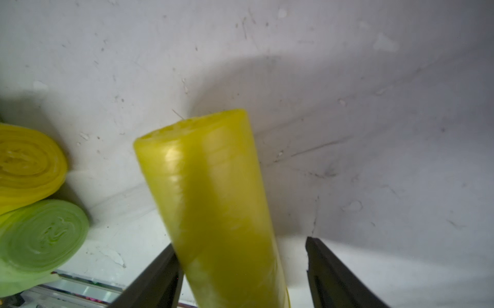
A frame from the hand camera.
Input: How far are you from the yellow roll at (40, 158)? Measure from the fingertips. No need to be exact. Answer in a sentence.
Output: Distance is 136 mm.
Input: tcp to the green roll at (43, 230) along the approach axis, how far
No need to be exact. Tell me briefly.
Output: 17 mm from the fingertips.
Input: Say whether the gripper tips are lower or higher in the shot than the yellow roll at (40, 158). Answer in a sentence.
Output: The gripper tips are lower in the shot.
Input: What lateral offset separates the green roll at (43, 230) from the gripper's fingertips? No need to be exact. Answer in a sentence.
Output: It's 134 mm to the left.
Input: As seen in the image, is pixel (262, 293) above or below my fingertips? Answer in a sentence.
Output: Pixel (262, 293) appears below the fingertips in the image.
